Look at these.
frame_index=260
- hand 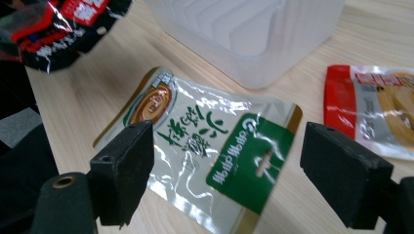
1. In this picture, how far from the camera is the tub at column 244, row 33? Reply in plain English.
Estimated at 0.216 m.
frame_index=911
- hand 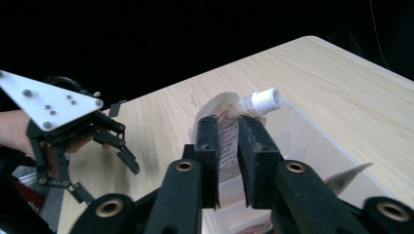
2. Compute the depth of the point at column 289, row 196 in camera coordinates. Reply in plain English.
Looks like 0.060 m.
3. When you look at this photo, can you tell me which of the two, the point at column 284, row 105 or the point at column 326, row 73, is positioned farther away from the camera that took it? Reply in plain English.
The point at column 326, row 73, I'd say.
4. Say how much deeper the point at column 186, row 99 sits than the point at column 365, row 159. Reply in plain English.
Roughly 0.157 m.
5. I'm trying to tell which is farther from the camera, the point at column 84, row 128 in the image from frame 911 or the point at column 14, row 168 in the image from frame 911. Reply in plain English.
It would be the point at column 14, row 168 in the image from frame 911.
